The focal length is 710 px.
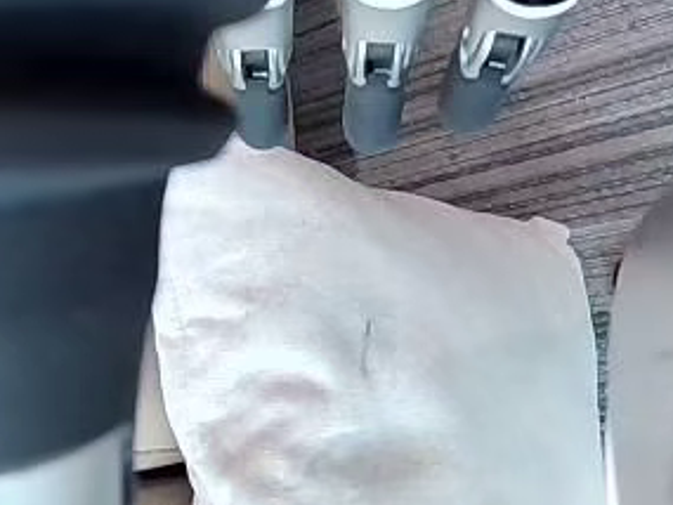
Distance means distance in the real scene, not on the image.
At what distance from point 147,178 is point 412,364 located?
24.3cm

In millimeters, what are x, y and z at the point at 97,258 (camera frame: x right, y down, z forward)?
(-21, 1, 62)

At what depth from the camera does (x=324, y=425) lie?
279mm

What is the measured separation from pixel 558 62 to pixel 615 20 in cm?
4.7

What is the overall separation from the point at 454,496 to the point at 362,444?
0.155 ft

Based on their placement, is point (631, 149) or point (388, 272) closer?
point (388, 272)

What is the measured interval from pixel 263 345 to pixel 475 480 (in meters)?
0.109

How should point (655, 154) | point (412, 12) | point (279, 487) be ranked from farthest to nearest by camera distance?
point (655, 154), point (279, 487), point (412, 12)

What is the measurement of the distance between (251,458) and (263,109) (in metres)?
0.170

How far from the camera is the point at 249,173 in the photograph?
0.291 m

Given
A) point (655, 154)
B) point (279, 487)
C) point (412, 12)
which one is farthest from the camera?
point (655, 154)

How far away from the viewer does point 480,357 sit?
0.332 m

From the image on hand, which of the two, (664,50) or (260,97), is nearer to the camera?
(260,97)

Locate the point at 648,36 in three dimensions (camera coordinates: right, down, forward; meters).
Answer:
(0.225, -0.156, 0.562)

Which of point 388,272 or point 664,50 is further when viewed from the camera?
point 664,50

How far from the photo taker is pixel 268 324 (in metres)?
0.285

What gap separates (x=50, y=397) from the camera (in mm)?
61

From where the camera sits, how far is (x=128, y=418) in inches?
2.76

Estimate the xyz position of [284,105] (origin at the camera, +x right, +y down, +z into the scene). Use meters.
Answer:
(-0.012, -0.032, 0.156)

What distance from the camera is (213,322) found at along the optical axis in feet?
0.945

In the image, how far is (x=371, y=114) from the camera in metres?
0.169

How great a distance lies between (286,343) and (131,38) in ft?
0.760

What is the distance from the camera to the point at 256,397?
0.282 m
